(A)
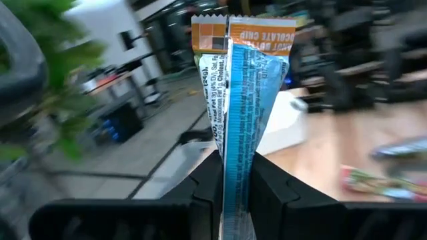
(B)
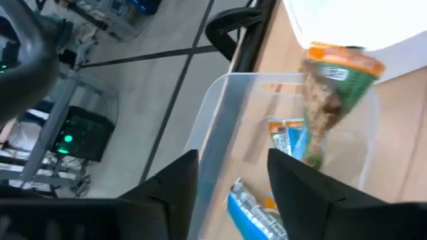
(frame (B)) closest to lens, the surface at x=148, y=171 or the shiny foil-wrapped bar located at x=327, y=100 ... the shiny foil-wrapped bar located at x=327, y=100
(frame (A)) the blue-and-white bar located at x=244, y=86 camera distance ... 79 millimetres
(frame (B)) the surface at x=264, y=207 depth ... 214 millimetres
